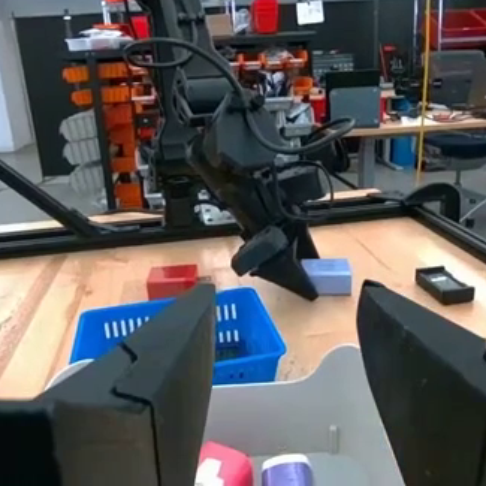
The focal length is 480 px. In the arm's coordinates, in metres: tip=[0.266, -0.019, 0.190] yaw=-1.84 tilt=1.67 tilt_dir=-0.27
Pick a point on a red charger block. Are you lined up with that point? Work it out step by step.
Red charger block: at (171, 278)
Going straight down, the gripper lands: below the picture
Offset right in the picture ≈ -0.097 m
Offset up in the picture ≈ 0.396 m
Picture right, in the arm's axes = (cos(yaw), sin(yaw)) = (cos(-1.84), sin(-1.84)) = (-0.266, -0.964)
Picture up, in the arm's axes = (-sin(yaw), cos(yaw)) = (0.964, -0.266)
Move = offset right * picture right + offset up * picture up = -0.097 * (-0.266, -0.964) + 0.396 * (0.964, -0.266) = (0.408, -0.012) m
Target = tip + move = (0.266, -0.019) + (0.408, -0.012) = (0.674, -0.031) m
Distance to move = sqrt(0.408^2 + (-0.012)^2) = 0.408 m
Lined up (within 0.02 m)? 0.408 >= 0.02, so no
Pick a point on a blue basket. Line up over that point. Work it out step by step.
Blue basket: at (241, 367)
Going straight down, the gripper lands: below the picture
Offset right in the picture ≈ -0.018 m
Offset up in the picture ≈ 0.190 m
Picture right, in the arm's axes = (cos(yaw), sin(yaw)) = (cos(-1.84), sin(-1.84)) = (-0.266, -0.964)
Picture up, in the arm's axes = (-sin(yaw), cos(yaw)) = (0.964, -0.266)
Move = offset right * picture right + offset up * picture up = -0.018 * (-0.266, -0.964) + 0.190 * (0.964, -0.266) = (0.188, -0.033) m
Target = tip + move = (0.266, -0.019) + (0.188, -0.033) = (0.454, -0.052) m
Distance to move = sqrt(0.188^2 + (-0.033)^2) = 0.191 m
Lined up to begin with (within 0.02 m)? 0.191 >= 0.02, so no
